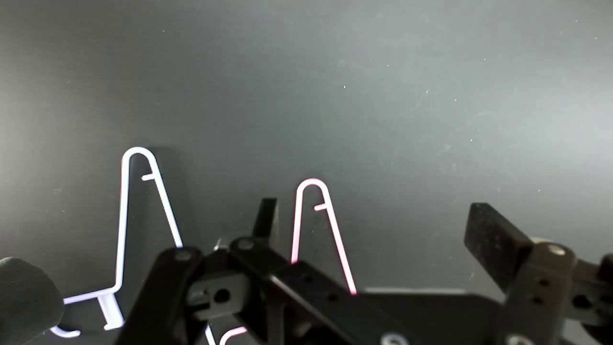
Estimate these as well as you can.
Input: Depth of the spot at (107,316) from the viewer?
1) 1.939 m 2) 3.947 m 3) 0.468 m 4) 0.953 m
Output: 3
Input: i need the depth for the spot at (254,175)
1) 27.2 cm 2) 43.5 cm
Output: 2
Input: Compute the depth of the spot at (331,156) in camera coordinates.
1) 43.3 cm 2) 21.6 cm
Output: 1
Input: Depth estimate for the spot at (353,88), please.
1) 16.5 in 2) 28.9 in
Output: 1
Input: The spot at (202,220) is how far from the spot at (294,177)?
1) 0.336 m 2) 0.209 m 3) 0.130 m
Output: 3
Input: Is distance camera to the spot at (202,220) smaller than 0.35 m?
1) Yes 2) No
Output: 2
